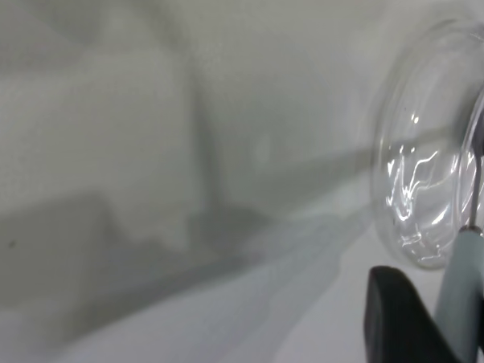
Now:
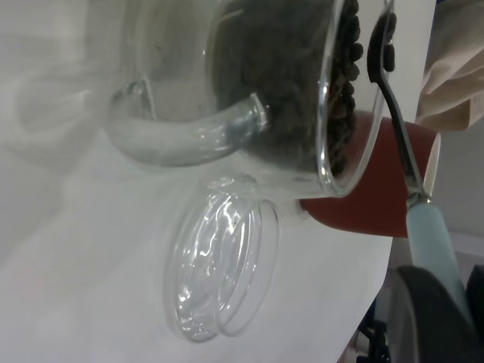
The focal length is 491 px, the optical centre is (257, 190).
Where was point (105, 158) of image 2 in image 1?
out of view
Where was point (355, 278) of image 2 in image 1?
out of view
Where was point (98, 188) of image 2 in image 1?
out of view
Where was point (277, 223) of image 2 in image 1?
out of view
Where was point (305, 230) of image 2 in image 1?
out of view
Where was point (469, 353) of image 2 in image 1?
on the gripper
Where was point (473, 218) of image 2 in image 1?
out of view
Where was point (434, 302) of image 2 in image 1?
on the gripper
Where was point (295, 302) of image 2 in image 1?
out of view
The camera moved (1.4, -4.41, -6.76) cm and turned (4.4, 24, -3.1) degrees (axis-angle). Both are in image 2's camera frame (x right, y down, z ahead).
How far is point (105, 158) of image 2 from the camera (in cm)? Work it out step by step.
Same point in image 1: out of view, so can't triangulate
Estimated depth ≈ 18.1 cm
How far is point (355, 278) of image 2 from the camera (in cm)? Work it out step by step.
Same point in image 1: out of view, so can't triangulate
Estimated depth ≈ 68.0 cm
